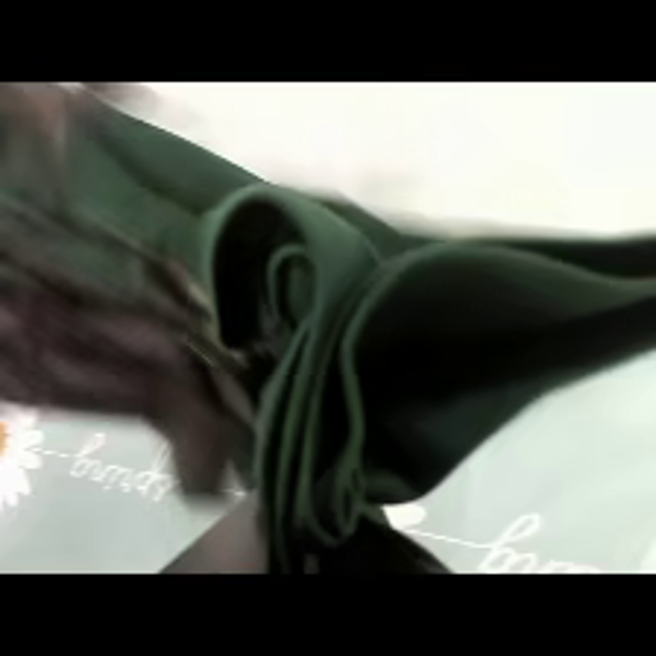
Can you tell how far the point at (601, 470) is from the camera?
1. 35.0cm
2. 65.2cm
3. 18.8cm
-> 1. 35.0cm
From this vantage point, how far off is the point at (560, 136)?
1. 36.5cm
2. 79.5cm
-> 1. 36.5cm
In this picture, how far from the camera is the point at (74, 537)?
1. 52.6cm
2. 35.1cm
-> 1. 52.6cm
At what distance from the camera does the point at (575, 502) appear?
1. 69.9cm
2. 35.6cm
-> 2. 35.6cm
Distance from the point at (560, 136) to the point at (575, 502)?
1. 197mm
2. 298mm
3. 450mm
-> 1. 197mm
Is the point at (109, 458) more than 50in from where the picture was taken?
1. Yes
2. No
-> 2. No
